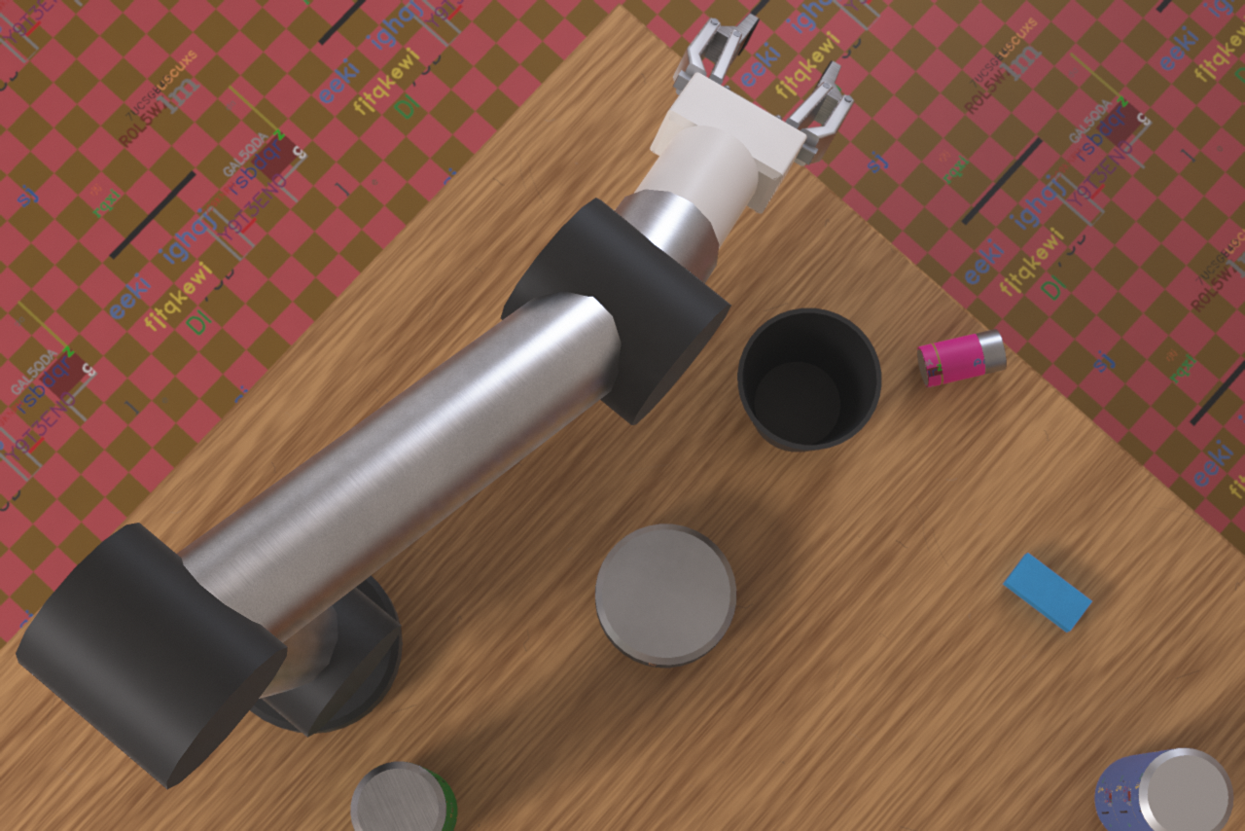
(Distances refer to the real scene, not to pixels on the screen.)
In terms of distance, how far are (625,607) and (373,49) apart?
0.87 metres

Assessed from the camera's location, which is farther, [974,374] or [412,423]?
[974,374]

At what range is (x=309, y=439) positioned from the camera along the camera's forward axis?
5.194 feet

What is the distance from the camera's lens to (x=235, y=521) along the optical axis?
1176 mm

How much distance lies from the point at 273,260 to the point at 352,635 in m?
0.85

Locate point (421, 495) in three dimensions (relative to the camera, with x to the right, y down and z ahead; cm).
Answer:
(-9.5, 3.8, 121.3)

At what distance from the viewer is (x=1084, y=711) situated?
1562mm

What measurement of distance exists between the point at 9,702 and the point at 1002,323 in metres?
1.00

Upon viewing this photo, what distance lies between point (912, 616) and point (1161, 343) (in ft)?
2.41

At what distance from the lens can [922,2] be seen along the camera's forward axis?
7.441 ft

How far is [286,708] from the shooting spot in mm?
1434

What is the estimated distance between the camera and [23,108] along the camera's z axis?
2.24 meters

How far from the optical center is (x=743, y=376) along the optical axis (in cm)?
150.7

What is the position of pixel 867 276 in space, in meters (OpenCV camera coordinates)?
(0.153, -0.087, 1.605)

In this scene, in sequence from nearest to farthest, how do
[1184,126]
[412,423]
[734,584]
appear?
1. [412,423]
2. [734,584]
3. [1184,126]

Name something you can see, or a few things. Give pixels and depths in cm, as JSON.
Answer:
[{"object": "can", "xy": [665, 596], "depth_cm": 153.5}, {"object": "block", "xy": [1047, 593], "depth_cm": 156.1}]

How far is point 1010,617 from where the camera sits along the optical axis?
1.57 meters

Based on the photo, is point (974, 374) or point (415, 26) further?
point (415, 26)
